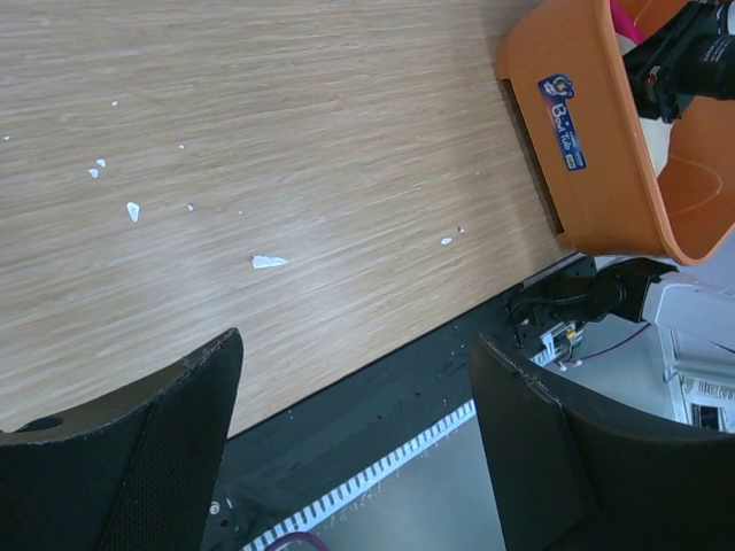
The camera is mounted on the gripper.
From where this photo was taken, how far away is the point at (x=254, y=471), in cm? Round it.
43 cm.
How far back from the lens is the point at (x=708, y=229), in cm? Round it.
Estimated at 61 cm.
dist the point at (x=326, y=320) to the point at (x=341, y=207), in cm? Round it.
12 cm or so.
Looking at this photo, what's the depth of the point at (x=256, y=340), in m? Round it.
Depth: 0.44 m.
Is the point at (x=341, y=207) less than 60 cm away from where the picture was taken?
yes
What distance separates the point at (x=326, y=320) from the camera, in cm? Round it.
The depth is 48 cm.
